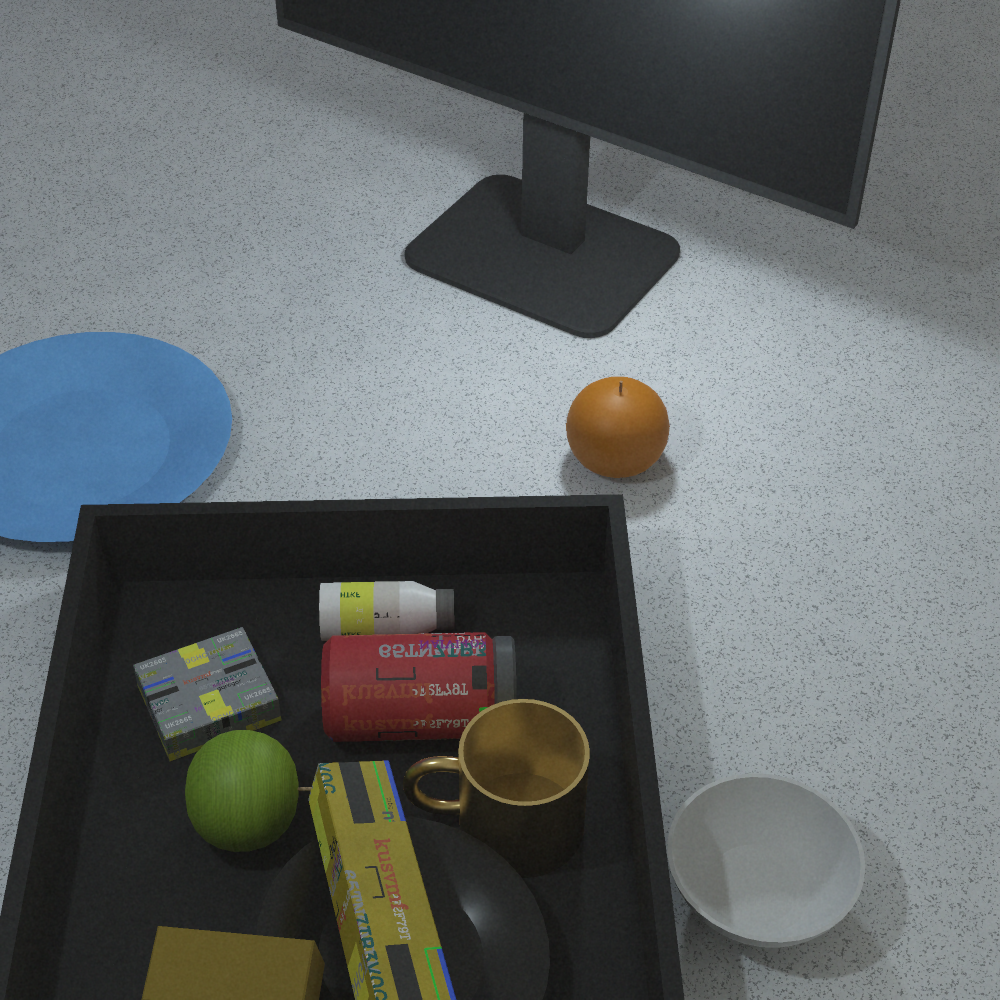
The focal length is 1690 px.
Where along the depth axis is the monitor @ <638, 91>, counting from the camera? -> Looking through the camera, the monitor @ <638, 91> is about 1.4 meters away.
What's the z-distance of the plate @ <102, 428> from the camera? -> From the lens, the plate @ <102, 428> is about 1.4 meters away.
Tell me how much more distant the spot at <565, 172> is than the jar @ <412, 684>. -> The depth gap between the jar @ <412, 684> and the farther spot at <565, 172> is 0.4 meters.
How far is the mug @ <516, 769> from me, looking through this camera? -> From where the picture was taken, the mug @ <516, 769> is about 1.2 meters away.
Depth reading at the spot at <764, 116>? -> The spot at <764, 116> is at a depth of 1.3 meters.
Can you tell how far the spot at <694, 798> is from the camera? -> Looking through the camera, the spot at <694, 798> is about 1.1 meters away.
